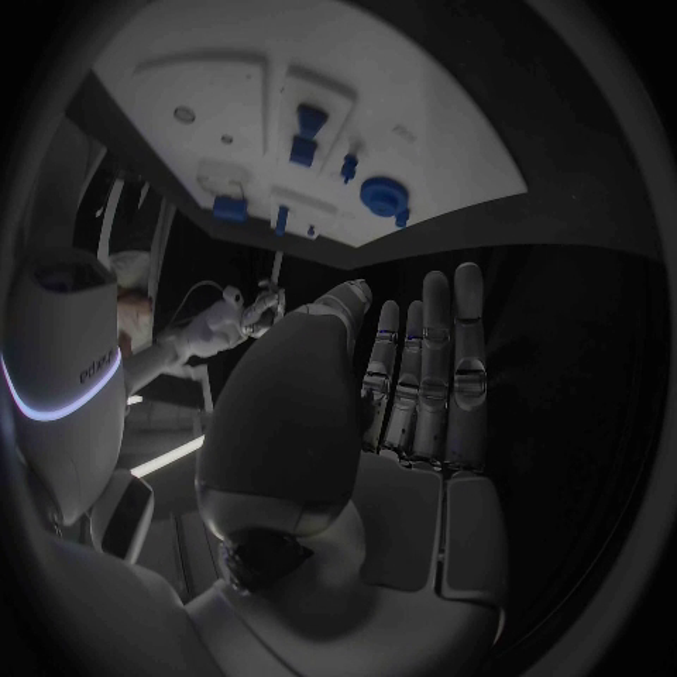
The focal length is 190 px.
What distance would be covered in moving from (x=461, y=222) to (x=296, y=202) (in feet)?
0.81

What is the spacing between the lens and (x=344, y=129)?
136mm

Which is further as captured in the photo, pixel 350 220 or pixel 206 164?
pixel 350 220

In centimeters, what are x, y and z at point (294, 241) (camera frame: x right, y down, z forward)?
(-14.7, -23.9, 55.4)

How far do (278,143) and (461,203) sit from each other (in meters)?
0.21

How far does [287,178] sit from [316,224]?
11.7cm

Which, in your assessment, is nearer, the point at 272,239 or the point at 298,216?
the point at 298,216

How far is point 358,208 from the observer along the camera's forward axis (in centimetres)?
28.3

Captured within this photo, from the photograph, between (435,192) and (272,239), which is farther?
(272,239)

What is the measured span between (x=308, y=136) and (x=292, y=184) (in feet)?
0.45

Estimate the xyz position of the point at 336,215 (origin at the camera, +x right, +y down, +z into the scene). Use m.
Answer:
(-0.011, -0.179, 0.321)

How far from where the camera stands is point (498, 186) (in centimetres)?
13.2

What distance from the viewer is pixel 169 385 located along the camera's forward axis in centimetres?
123.9

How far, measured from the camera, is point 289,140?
0.15 m

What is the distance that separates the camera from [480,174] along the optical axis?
13.1cm

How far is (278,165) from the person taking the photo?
0.618ft

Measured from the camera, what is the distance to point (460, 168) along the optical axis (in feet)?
0.45

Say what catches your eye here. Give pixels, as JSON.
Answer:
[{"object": "task board", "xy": [411, 85]}]
